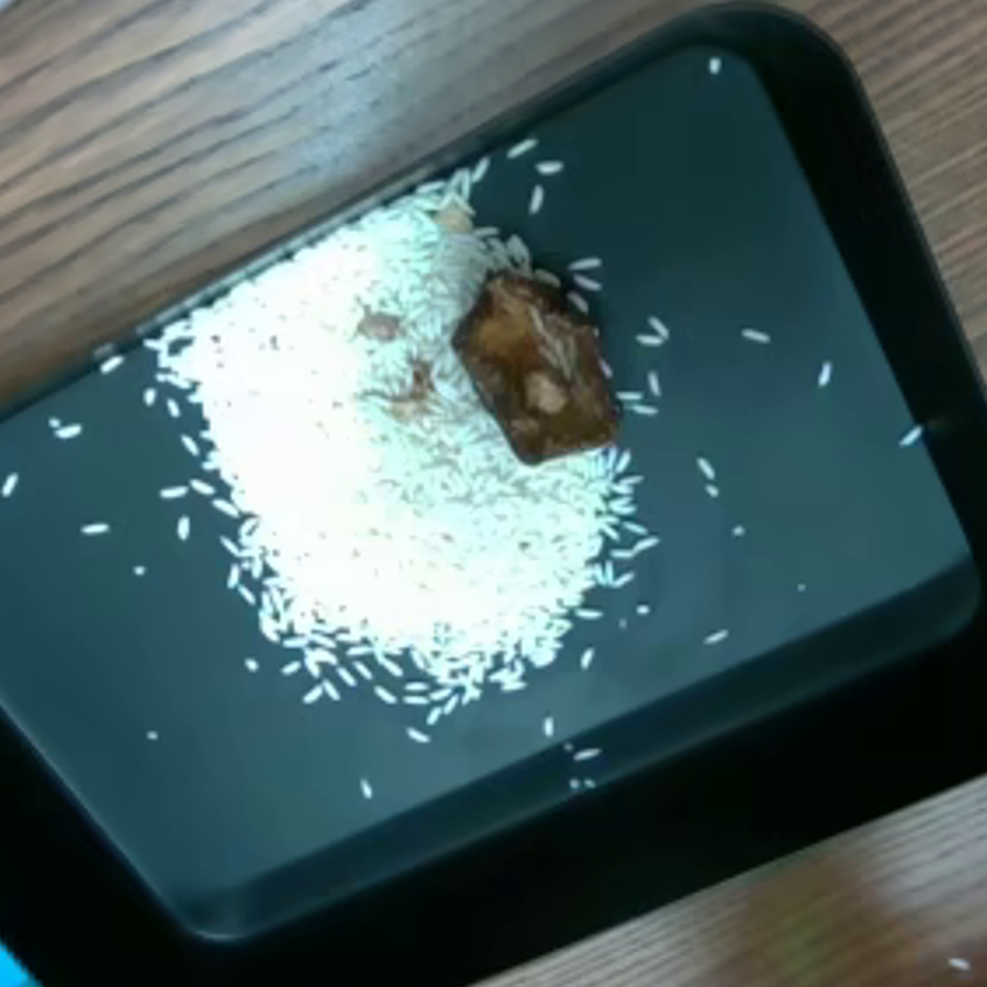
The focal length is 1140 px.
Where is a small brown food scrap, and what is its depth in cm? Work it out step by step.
Position in the image: (530, 351)
Endpoints: (491, 278), (585, 450)
Size in the image = sqrt((585 - 491)^2 + (450 - 278)^2) = 196 px
Actual size ≈ 4.3 cm
Depth = focal length * actual size / size in the image = 1140 * 4.3 / 196 = 25.0 cm
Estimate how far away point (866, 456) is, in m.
0.281
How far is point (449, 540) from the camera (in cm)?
28.5
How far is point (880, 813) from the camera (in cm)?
27.3
